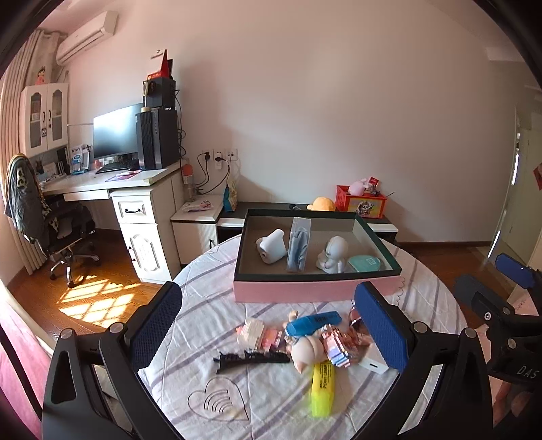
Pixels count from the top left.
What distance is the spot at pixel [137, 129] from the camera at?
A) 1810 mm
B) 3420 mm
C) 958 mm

C)

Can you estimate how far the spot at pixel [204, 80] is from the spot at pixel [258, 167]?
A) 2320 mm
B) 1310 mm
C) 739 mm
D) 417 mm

C)

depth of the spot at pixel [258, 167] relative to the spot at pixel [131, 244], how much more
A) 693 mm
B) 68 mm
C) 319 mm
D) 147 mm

C)

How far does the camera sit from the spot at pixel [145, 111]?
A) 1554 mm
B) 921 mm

B)

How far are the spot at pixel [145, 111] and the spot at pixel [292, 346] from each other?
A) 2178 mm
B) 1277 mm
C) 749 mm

B)

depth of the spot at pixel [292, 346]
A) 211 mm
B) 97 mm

A)

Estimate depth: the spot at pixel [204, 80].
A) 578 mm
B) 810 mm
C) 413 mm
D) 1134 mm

D)

